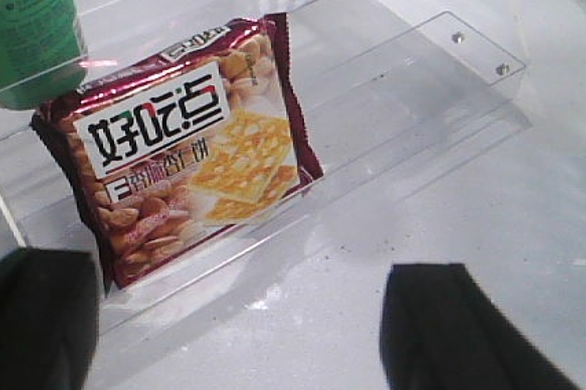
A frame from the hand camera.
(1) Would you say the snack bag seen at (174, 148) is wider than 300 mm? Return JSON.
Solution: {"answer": false}
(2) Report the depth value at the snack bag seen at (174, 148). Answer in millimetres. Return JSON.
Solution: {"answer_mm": 358}
